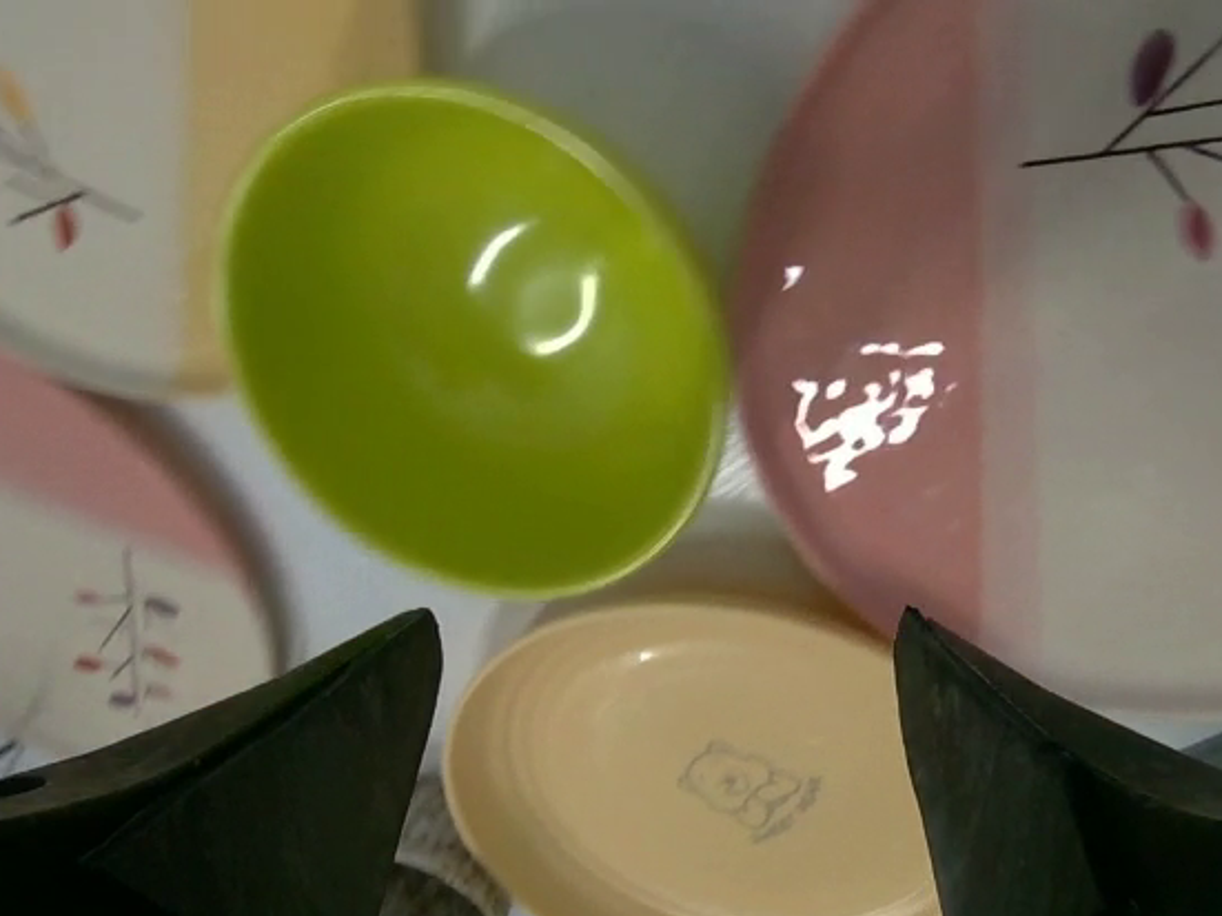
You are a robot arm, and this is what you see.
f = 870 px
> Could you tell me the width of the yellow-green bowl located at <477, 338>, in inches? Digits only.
4.3
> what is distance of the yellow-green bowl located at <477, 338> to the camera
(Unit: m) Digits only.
0.219
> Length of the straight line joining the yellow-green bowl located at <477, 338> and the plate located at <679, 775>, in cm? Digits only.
17.0
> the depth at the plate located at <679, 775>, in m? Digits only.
0.308
